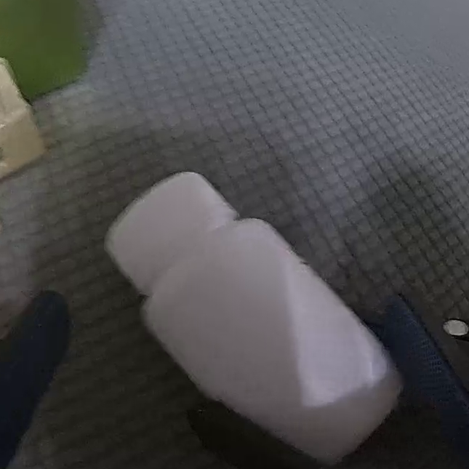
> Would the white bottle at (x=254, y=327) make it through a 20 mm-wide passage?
no
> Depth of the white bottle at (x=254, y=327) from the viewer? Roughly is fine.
Approximately 0.10 m.
